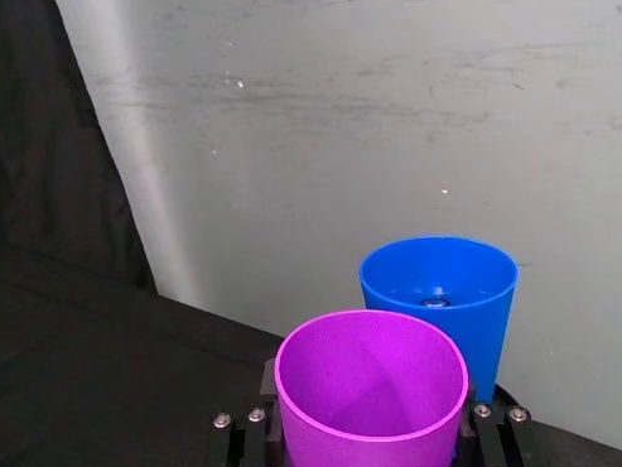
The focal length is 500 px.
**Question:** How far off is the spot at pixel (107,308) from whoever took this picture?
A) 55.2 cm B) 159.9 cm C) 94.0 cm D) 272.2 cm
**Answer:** A

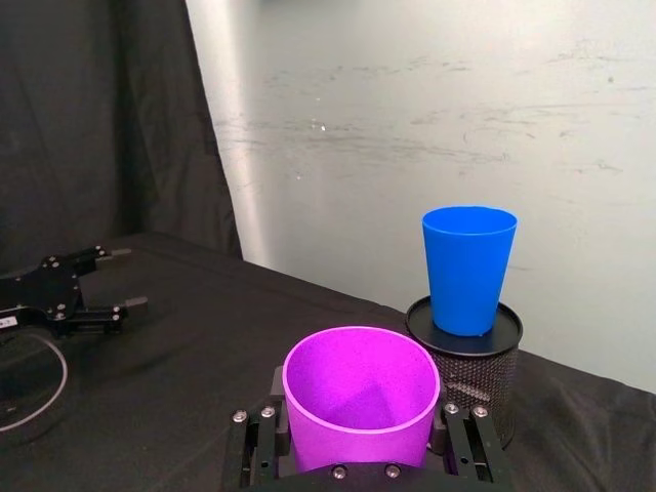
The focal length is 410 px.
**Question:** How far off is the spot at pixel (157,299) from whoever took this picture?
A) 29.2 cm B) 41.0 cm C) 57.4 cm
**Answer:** C

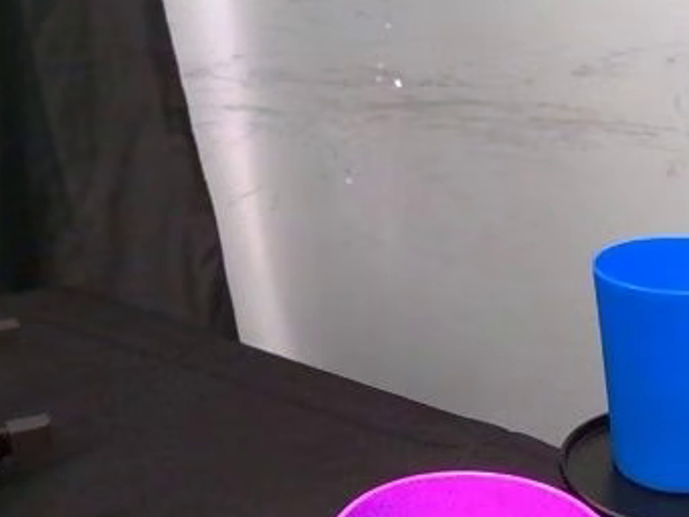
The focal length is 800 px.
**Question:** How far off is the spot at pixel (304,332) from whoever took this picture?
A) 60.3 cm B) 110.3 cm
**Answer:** B

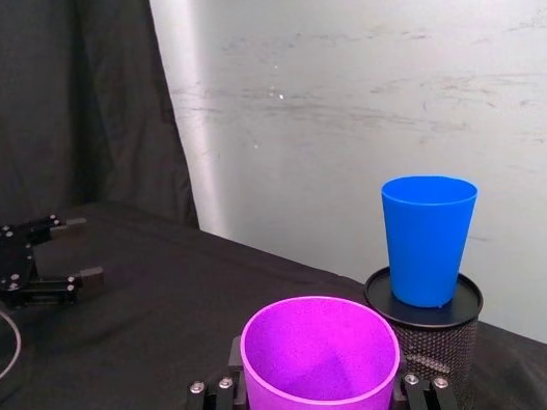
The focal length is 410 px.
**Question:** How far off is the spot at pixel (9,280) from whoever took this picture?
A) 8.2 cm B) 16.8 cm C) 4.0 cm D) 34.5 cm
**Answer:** D

